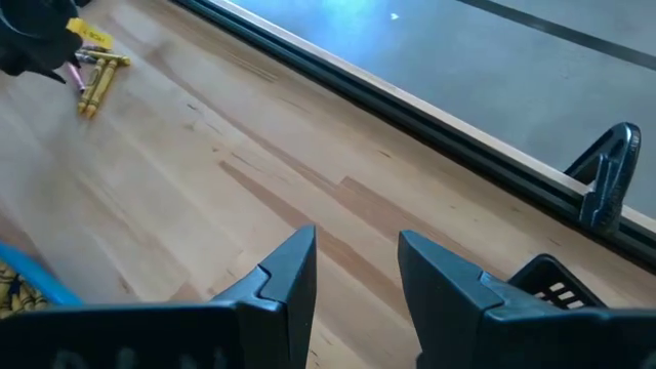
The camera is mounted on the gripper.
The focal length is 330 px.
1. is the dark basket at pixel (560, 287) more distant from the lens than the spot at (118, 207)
no
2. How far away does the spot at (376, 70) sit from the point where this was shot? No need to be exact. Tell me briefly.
150 centimeters, roughly.
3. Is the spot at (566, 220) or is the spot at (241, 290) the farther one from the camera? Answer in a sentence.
That would be the spot at (566, 220).
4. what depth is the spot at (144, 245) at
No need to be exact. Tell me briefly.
32 centimeters, roughly.
